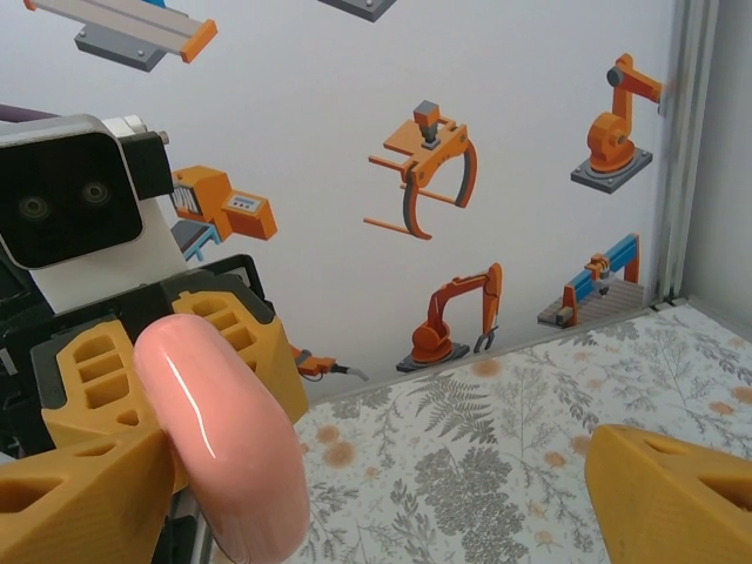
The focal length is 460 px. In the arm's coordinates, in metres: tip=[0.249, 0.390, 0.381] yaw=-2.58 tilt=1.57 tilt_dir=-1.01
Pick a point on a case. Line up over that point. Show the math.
Case: at (223, 435)
Going straight down, the gripper lands: below the image
Offset right in the image ≈ -0.027 m
Offset up in the image ≈ -0.005 m (measured in the arm's xy plane; from this camera angle, the point appears above the landing spot)
Image right, in the arm's axes = (cos(yaw), sin(yaw)) = (cos(-2.58), sin(-2.58)) = (-0.846, -0.533)
Image up, in the arm's axes = (-sin(yaw), cos(yaw)) = (0.533, -0.846)
Move = offset right × image right + offset up × image up = -0.027 × (-0.846, -0.533) + (-0.005) × (0.533, -0.846) = (0.020, 0.019) m
New position = tip + move = (0.249, 0.390) + (0.020, 0.019) = (0.269, 0.409) m
Length of the move = √(0.020² + 0.019²) = 0.028 m
Lined up to begin with (within 0.02 m)? 0.028 ≥ 0.02, so no
